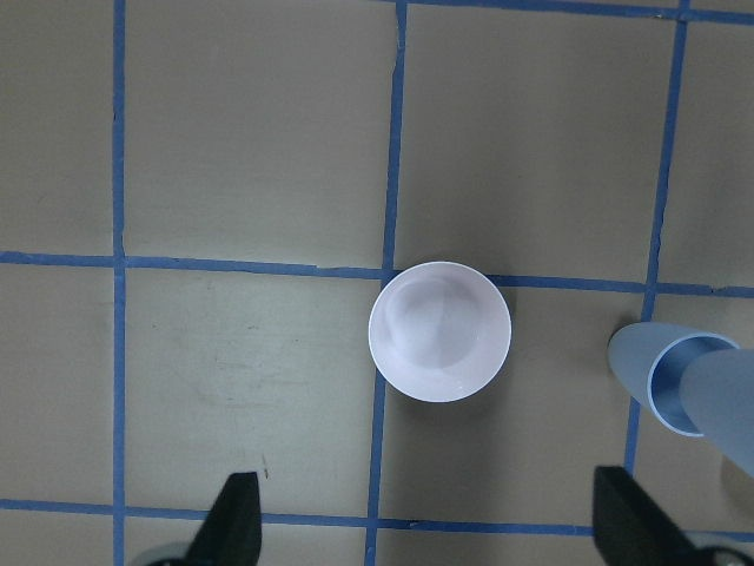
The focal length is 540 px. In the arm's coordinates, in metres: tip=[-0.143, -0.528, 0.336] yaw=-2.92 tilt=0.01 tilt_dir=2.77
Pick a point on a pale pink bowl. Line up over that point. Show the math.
Pale pink bowl: pixel (438, 329)
Where the gripper would land: (391, 306)
Offset right in the picture: about 0.043 m
Offset up in the picture: about -0.021 m
Picture right, in the arm's axes = (cos(yaw), sin(yaw)) = (cos(-2.92), sin(-2.92)) = (-0.976, -0.220)
Picture up, in the arm's axes = (-sin(yaw), cos(yaw)) = (0.220, -0.976)
Move = offset right * picture right + offset up * picture up = 0.043 * (-0.976, -0.220) + (-0.021) * (0.220, -0.976) = (-0.047, 0.011) m
Goal = tip + move = (-0.143, -0.528) + (-0.047, 0.011) = (-0.190, -0.517) m
Length of the move = sqrt((-0.047)^2 + 0.011^2) = 0.048 m
Lined up before moving (within 0.02 m)? 0.048 >= 0.02, so no
